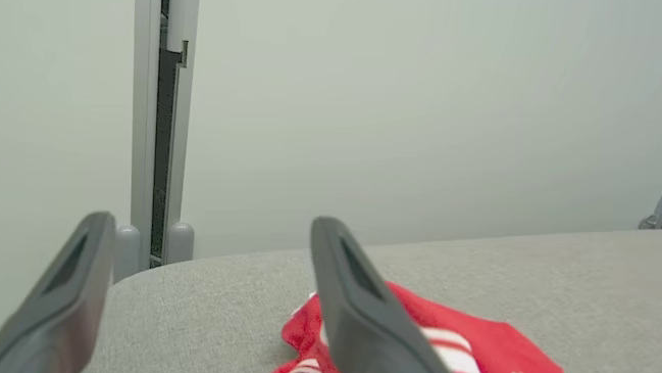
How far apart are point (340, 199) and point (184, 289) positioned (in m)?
0.47

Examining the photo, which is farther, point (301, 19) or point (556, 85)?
point (556, 85)

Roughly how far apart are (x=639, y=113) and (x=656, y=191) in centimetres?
24.2

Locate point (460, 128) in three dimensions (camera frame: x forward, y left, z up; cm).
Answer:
(88.6, -20.4, 9.4)

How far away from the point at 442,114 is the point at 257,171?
315 mm

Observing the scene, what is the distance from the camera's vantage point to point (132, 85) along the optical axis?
596mm

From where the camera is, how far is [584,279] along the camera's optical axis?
50.9 cm

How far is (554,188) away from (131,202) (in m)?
0.81

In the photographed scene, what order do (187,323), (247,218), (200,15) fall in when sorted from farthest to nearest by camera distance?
1. (247,218)
2. (200,15)
3. (187,323)

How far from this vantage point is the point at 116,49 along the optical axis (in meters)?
0.57

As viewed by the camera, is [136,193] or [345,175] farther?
[345,175]

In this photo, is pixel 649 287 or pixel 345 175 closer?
pixel 649 287

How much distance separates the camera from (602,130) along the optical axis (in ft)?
3.47

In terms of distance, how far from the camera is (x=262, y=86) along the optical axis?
2.238 ft

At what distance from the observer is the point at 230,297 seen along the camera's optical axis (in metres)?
0.38

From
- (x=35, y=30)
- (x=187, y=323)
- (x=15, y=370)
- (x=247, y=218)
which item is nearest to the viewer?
(x=15, y=370)

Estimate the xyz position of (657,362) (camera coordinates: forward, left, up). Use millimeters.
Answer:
(397, -227, -124)

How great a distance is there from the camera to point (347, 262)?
94 millimetres

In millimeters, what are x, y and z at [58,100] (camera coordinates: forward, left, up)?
(558, 328, 106)

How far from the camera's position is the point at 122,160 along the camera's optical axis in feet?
2.06

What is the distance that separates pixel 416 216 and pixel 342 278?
0.85 metres

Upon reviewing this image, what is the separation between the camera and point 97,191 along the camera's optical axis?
628 millimetres

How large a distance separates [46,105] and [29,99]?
0.02m
